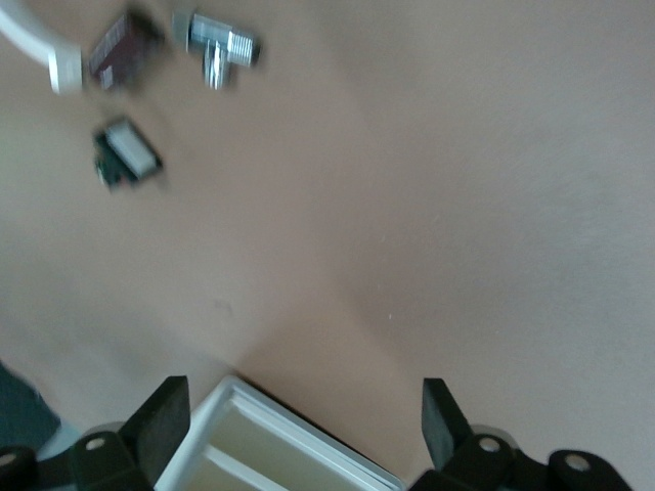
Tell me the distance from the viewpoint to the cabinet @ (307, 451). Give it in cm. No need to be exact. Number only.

49

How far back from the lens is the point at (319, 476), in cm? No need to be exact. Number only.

50

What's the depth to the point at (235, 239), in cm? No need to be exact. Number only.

38

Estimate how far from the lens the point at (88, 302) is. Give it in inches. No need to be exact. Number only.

20

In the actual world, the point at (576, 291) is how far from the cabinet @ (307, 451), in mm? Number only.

363

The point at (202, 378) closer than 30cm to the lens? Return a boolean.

false

